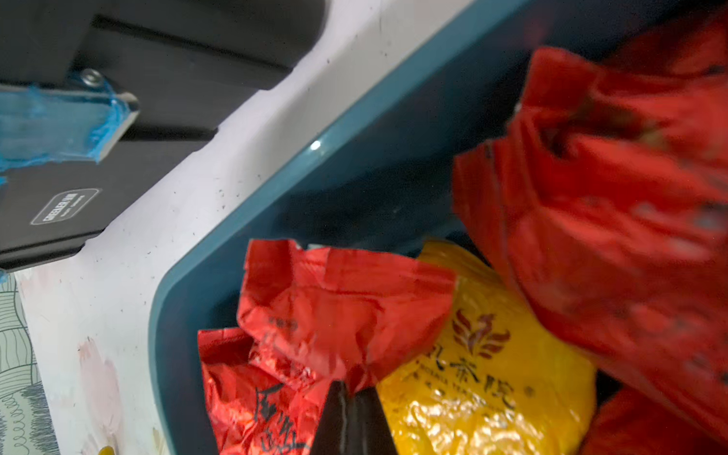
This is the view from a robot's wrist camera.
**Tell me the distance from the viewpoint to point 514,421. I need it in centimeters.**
About 9.8 centimeters from the camera.

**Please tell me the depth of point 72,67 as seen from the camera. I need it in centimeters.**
Roughly 8.7 centimeters from the viewpoint.

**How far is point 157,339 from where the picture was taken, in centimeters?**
Around 12.9 centimeters.

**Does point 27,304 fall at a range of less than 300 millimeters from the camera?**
no

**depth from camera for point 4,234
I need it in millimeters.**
192 millimeters or so.

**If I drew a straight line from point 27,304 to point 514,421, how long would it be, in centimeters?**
I'd say 68.0 centimeters.

